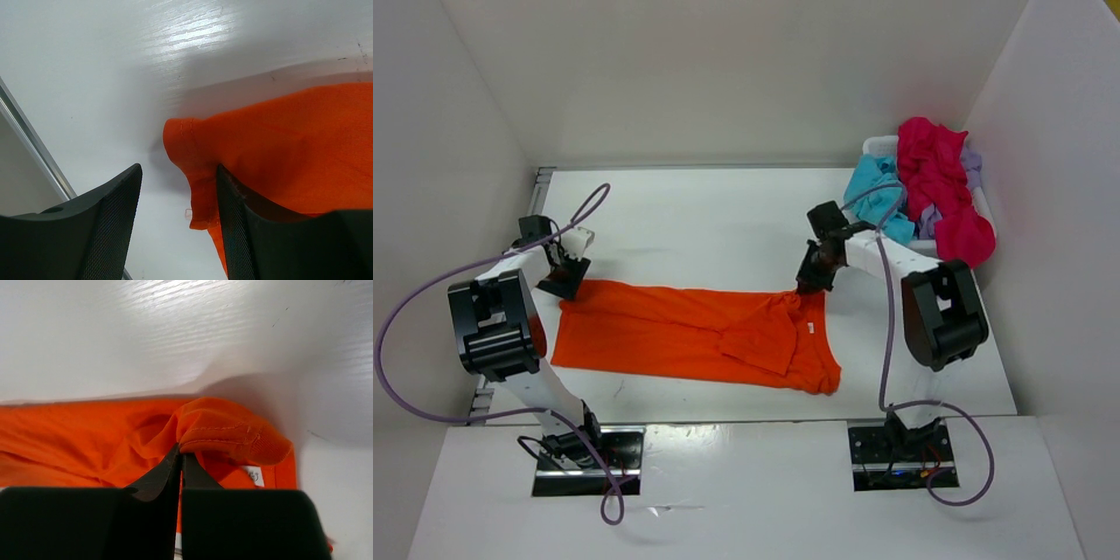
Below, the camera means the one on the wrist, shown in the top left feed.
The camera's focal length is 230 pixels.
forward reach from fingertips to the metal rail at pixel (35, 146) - 37 millimeters
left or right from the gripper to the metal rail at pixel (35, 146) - left
